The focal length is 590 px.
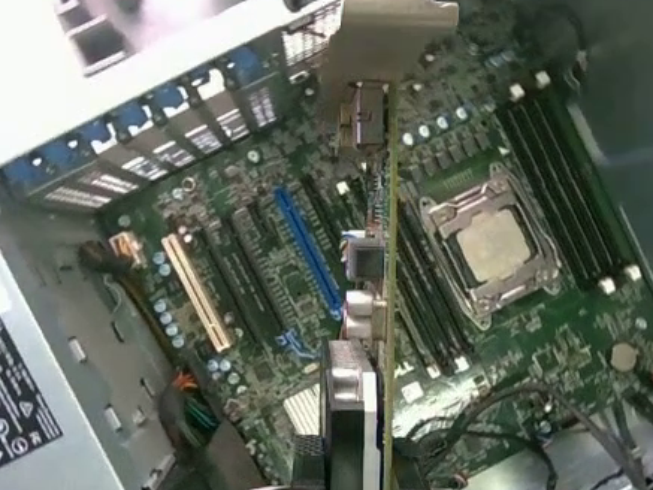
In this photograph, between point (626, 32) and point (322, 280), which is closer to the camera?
point (626, 32)

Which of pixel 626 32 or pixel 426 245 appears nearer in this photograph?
pixel 626 32

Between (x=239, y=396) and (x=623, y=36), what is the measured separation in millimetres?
325

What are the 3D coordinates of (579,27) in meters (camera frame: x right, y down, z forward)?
(0.153, -0.132, 0.361)

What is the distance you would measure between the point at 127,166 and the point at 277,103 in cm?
9.6

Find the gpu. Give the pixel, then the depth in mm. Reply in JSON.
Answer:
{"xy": [366, 356], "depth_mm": 145}

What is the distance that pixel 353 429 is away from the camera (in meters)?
0.13

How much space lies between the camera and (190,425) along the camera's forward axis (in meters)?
0.34

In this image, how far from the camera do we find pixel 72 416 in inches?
10.35

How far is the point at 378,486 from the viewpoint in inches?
5.05

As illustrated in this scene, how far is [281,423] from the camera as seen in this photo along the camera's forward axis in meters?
0.41

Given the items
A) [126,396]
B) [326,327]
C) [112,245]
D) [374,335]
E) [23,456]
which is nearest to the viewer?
[374,335]

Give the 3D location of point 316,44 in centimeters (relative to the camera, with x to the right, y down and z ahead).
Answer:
(-0.6, -12.2, 36.3)

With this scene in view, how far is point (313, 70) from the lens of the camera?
395 mm

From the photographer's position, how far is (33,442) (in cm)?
26.1

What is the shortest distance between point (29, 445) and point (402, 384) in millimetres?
242

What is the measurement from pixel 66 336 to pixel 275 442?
0.591 ft

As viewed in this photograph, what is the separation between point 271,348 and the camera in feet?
1.34
